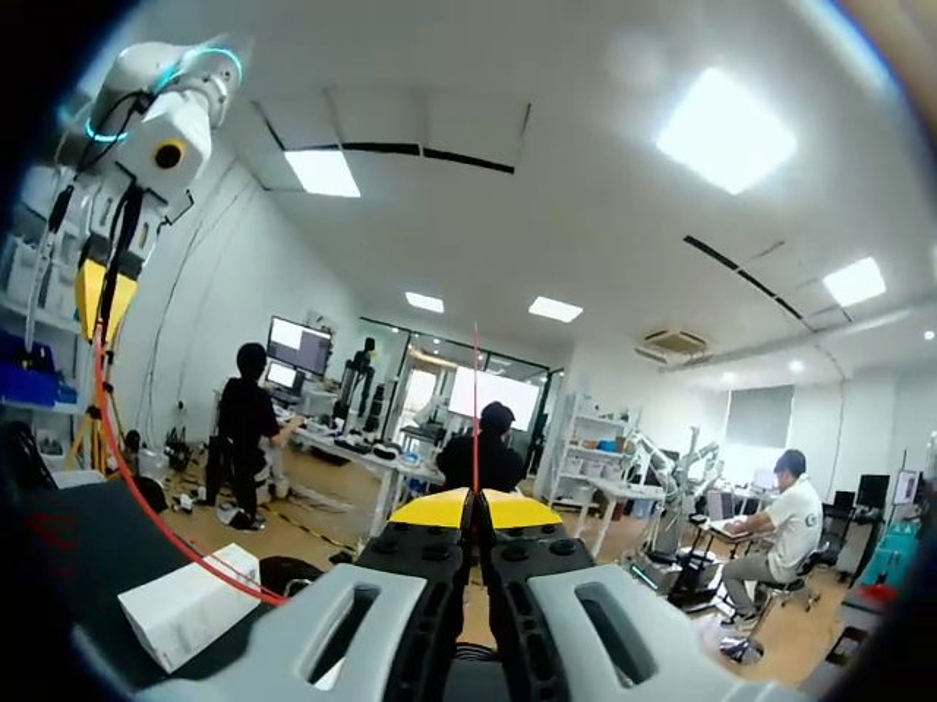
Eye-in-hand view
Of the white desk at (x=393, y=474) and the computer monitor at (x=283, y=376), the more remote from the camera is the computer monitor.
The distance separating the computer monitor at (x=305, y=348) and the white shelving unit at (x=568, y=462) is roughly 3833 millimetres.
